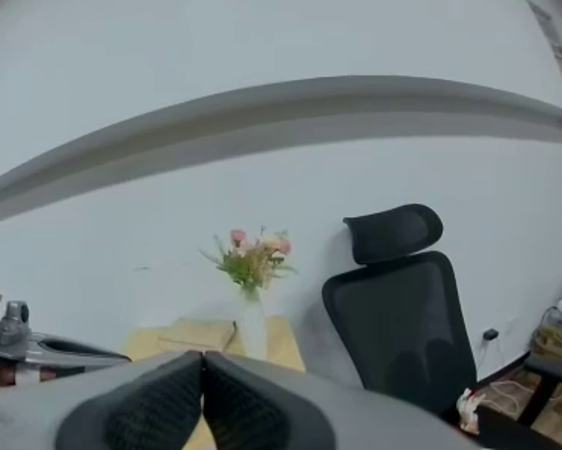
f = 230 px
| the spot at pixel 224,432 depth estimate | 0.079 metres |
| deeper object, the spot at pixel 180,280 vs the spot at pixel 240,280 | the spot at pixel 180,280 |
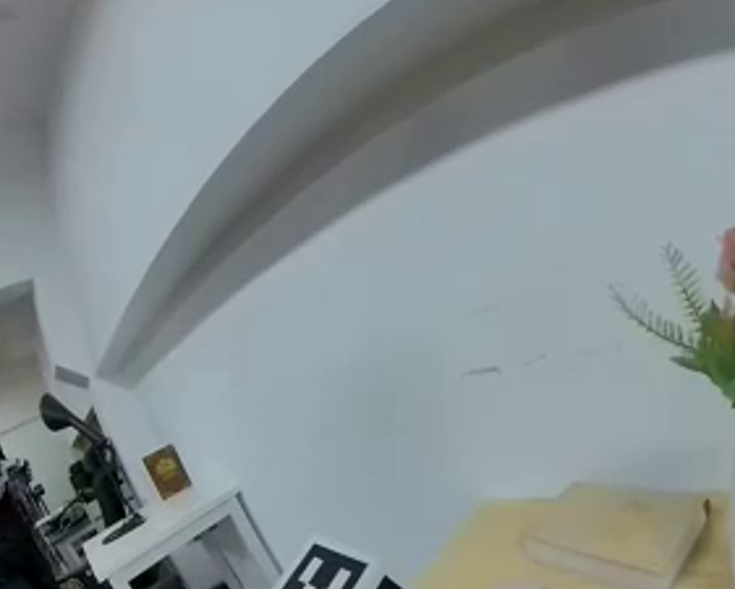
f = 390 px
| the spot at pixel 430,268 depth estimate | 0.694 metres |
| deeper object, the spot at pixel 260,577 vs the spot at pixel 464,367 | the spot at pixel 260,577 |
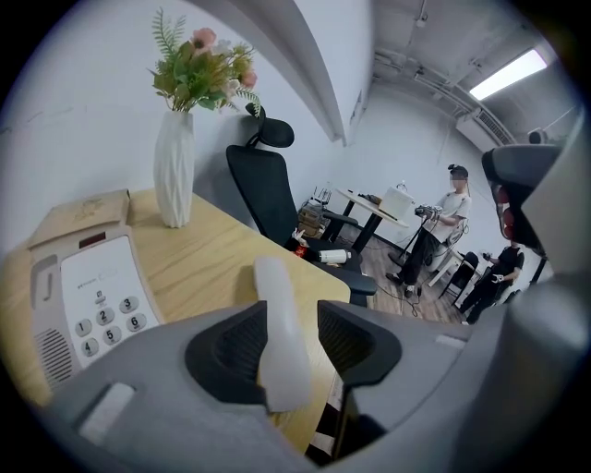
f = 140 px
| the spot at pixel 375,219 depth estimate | 1.434 metres |
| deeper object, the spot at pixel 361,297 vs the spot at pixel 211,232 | the spot at pixel 361,297 |
